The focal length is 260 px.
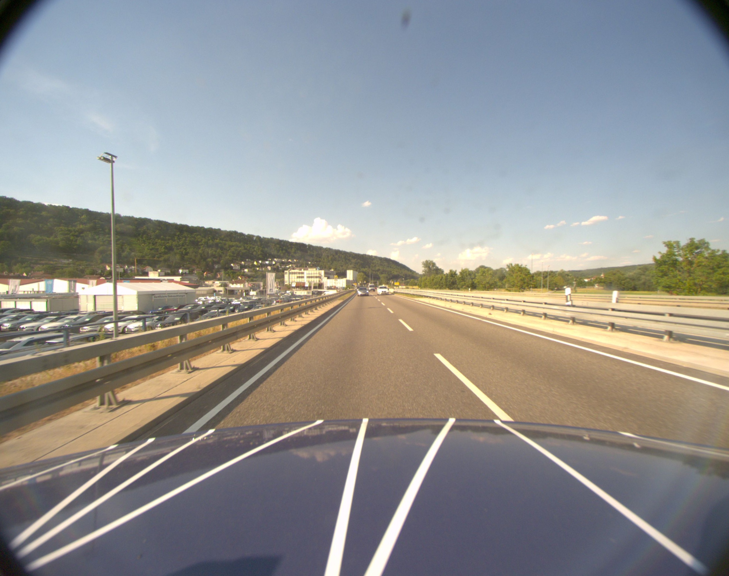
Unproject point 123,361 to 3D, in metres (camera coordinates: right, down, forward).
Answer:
(-3.16, 0.92, 3.34)

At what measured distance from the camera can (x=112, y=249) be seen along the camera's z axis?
38.8 feet

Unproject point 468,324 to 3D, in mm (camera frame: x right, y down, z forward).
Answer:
(3927, 1268, 9787)

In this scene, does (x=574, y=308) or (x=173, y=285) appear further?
(x=173, y=285)

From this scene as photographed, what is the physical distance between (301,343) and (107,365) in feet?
15.7

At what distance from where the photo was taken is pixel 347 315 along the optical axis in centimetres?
1484

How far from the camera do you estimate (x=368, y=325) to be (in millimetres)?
10016

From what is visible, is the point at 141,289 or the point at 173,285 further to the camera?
the point at 173,285

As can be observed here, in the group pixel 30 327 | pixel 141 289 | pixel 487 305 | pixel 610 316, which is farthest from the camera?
pixel 141 289

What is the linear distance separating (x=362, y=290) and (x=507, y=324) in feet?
104

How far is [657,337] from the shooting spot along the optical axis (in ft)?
21.2

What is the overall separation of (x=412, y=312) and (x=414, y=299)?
1152 centimetres

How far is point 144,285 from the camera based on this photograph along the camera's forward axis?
144ft

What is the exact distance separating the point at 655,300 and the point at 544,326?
12671mm

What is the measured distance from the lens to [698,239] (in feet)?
85.3

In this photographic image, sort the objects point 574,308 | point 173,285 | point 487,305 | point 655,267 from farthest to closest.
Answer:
point 173,285
point 655,267
point 487,305
point 574,308

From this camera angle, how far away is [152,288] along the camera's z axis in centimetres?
4329

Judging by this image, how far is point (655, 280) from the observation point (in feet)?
93.3

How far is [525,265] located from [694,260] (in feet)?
97.0

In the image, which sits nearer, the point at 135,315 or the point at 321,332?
the point at 321,332

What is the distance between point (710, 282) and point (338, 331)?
3767cm

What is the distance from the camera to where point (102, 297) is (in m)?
40.1

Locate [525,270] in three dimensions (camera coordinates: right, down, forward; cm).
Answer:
(3363, -430, 5406)
